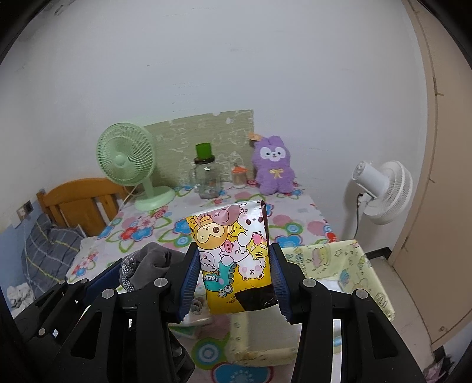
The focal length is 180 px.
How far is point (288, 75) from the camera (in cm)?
54.0
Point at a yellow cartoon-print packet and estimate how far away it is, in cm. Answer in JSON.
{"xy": [233, 259], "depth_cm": 10.8}
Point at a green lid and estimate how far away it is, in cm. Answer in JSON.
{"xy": [203, 151], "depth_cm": 56.4}
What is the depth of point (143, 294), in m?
0.066
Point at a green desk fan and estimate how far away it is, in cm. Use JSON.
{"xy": [130, 164], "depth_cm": 47.9}
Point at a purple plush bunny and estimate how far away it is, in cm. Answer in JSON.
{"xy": [274, 164], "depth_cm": 59.2}
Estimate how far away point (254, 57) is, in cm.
50.9
